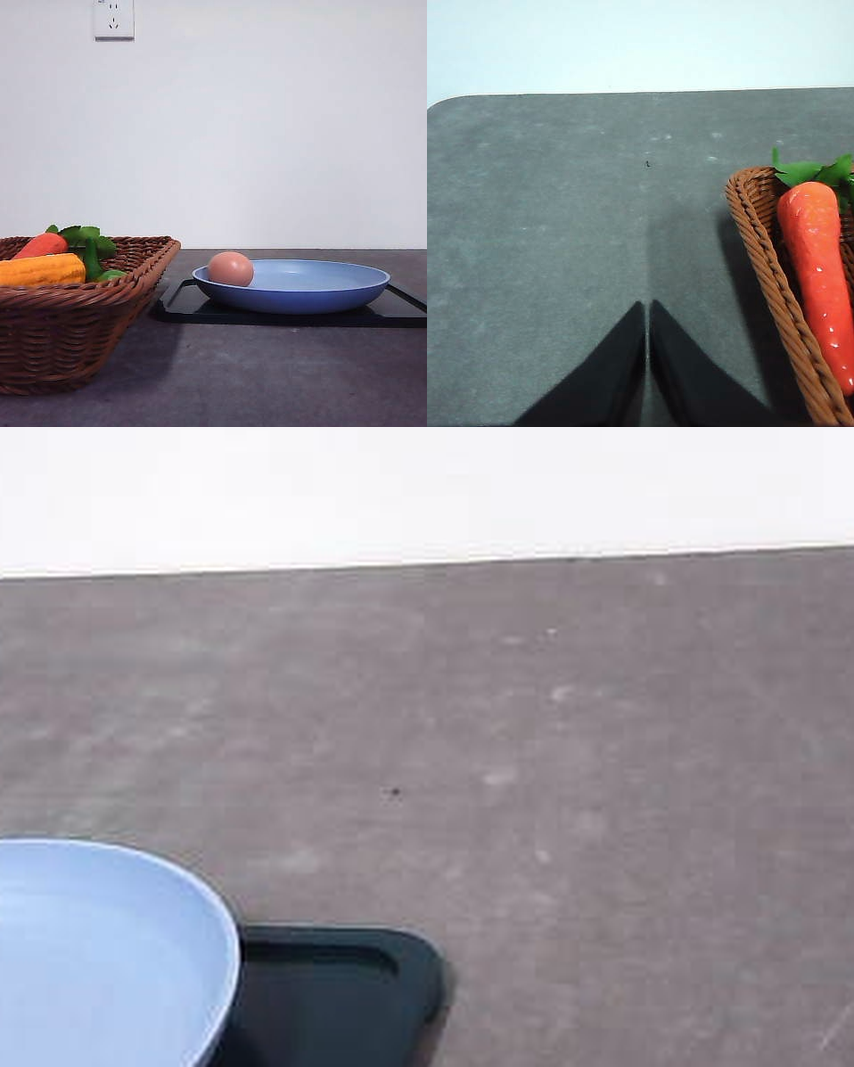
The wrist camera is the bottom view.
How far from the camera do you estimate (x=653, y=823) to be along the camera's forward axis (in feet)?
1.436

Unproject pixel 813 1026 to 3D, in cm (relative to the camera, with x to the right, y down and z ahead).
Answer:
(10.4, 7.5, 32.9)

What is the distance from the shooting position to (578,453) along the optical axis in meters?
0.691

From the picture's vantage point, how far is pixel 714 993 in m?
0.346

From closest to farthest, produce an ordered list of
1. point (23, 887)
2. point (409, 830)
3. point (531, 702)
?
point (23, 887) → point (409, 830) → point (531, 702)

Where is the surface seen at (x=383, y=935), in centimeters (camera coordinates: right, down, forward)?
(-1.3, 5.7, 37.6)

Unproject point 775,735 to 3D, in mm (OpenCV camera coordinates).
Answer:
(137, -4, 491)

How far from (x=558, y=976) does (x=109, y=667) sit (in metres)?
0.348

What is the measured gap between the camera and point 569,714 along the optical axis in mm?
529

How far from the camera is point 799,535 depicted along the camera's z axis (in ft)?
2.263

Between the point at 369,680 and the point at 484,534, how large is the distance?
172mm

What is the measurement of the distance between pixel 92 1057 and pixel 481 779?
7.72 inches

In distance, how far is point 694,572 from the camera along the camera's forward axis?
0.674 metres

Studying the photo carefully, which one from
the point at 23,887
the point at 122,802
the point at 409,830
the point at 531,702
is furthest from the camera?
the point at 531,702

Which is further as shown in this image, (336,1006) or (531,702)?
(531,702)

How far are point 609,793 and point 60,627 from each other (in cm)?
35.9

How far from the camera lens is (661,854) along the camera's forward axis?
16.44 inches

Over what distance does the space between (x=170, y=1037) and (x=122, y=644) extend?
0.361 m

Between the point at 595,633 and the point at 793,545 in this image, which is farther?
the point at 793,545

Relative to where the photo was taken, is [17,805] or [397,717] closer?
[17,805]

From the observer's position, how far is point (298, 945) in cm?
37.8

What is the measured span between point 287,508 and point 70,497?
127 millimetres

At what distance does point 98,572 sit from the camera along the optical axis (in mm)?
768
